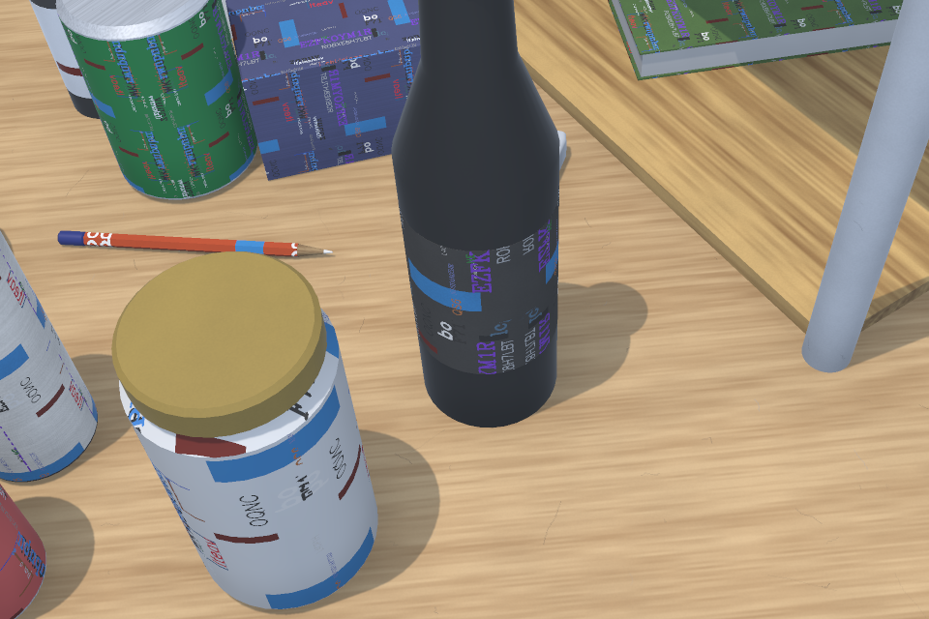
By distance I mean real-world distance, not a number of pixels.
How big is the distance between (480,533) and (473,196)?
0.494 feet

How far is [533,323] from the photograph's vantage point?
0.446 metres

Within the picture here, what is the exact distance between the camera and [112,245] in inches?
22.34

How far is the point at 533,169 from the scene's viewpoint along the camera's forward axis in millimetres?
386

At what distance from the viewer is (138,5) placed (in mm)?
514

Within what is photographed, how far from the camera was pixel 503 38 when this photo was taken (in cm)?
35.4

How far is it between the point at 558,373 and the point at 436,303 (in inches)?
3.77

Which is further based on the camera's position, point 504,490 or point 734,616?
point 504,490

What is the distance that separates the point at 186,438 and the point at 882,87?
259 mm

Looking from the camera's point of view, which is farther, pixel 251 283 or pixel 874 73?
pixel 874 73

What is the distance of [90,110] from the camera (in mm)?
631

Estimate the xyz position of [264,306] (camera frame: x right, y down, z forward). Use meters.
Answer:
(-0.064, -0.001, 0.362)

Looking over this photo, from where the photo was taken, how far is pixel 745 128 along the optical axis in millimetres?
587

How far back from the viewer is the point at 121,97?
0.533m

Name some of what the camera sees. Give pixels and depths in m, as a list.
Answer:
- can (164,91): 0.531 m
- pencil (186,244): 0.562 m

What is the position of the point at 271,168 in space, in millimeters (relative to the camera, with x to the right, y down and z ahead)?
(-100, -73, 589)

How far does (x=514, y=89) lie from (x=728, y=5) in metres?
0.300

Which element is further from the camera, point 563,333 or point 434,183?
point 563,333
